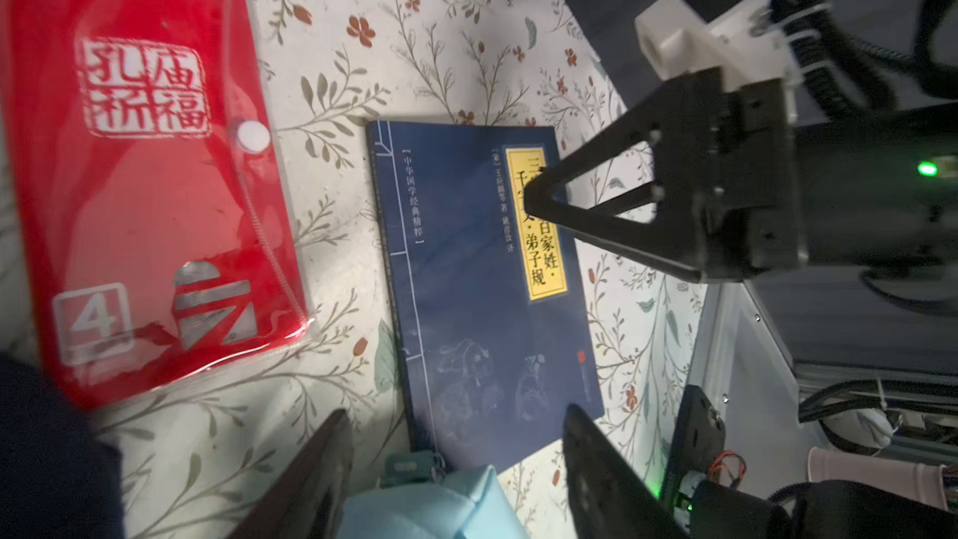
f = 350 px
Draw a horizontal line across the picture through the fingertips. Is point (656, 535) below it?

yes

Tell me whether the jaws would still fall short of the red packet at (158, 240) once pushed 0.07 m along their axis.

no

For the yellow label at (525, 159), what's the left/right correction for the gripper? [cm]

right by 5.1 cm

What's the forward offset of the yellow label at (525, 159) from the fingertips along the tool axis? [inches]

around 6.7 in

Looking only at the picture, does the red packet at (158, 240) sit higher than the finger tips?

yes

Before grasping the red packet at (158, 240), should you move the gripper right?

no

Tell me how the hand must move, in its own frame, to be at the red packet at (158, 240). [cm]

left by 10.7 cm, up by 2.5 cm, forward by 5.3 cm

